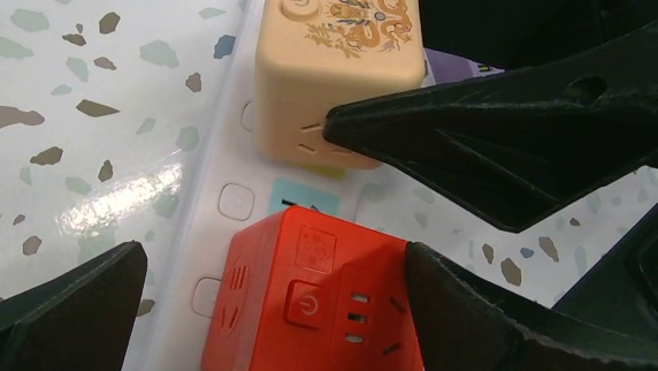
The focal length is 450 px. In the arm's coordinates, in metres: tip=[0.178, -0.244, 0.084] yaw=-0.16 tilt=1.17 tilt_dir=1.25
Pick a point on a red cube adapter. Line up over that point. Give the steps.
Red cube adapter: at (311, 335)
Going straight down, the gripper lands at: (272, 252)
Error right in the image ≈ 0.009 m
Error up in the image ≈ -0.026 m
Image right, in the arm's axes = (cos(yaw), sin(yaw)) = (cos(-0.16), sin(-0.16)) = (0.987, -0.159)
Image up, in the arm's axes = (-sin(yaw), cos(yaw)) = (0.159, 0.987)
Move = error right × image right + error up × image up = 0.009 × (0.987, -0.159) + (-0.026) × (0.159, 0.987) = (0.005, -0.027) m
Target = tip + move = (0.178, -0.244) + (0.005, -0.027) = (0.183, -0.271) m
Distance to move = √(0.005² + (-0.027)²) = 0.027 m
Lined up before moving (within 0.02 m)? 0.027 ≥ 0.02, so no
